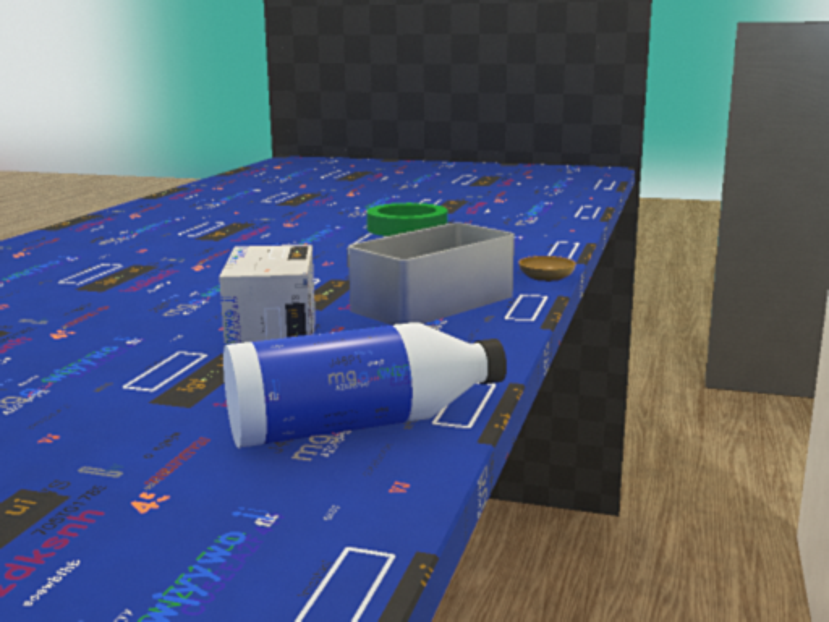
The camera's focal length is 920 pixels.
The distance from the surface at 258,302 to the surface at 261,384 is 7.0 inches.
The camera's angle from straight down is 73°.
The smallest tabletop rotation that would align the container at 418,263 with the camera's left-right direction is 43°.
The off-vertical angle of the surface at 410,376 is 17°.
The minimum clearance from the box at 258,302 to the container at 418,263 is 1.4 inches.
